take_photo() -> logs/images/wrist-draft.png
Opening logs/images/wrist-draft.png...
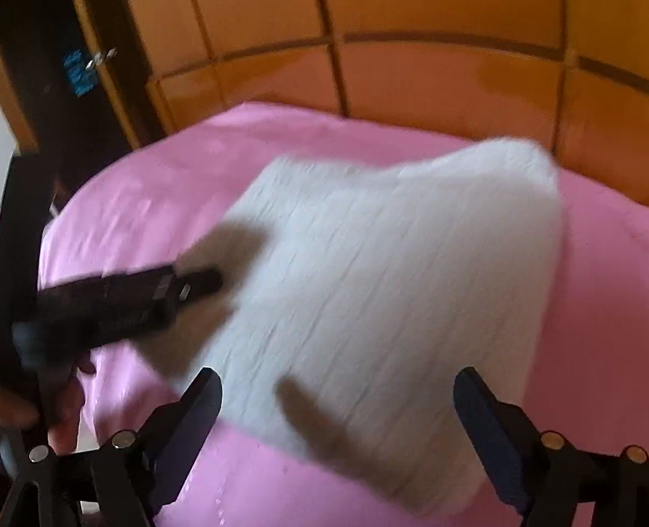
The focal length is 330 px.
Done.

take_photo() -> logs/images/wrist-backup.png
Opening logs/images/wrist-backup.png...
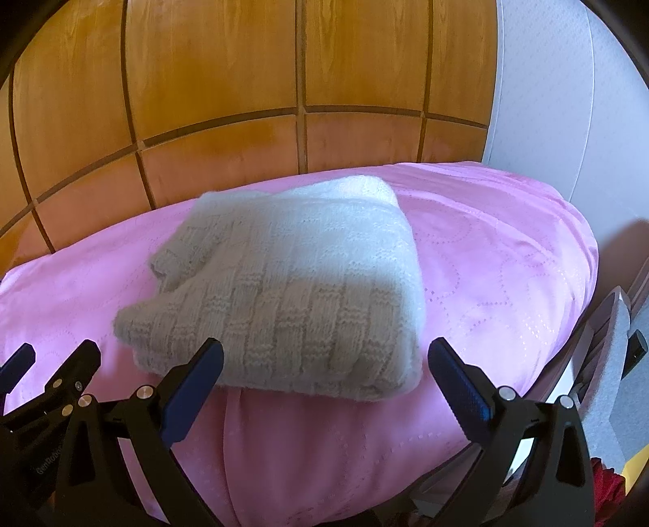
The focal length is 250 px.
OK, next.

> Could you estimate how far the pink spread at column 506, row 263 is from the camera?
27.8 centimeters
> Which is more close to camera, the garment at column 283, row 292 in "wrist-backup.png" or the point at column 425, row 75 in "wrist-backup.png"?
the garment at column 283, row 292 in "wrist-backup.png"
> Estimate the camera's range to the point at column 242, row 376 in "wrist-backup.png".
13.4 centimeters
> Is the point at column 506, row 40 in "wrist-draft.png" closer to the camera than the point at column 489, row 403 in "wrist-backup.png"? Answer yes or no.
no
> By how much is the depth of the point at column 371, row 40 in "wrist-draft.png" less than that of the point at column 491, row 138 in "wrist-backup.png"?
24.4 centimeters
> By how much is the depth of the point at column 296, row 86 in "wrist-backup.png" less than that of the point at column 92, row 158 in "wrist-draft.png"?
118.4 centimeters
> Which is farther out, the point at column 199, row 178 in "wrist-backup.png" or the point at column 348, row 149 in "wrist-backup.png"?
the point at column 348, row 149 in "wrist-backup.png"
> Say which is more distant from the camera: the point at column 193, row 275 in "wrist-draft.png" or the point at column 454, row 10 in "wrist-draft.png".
the point at column 454, row 10 in "wrist-draft.png"
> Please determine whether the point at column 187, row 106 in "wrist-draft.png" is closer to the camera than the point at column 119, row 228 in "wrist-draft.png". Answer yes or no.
no
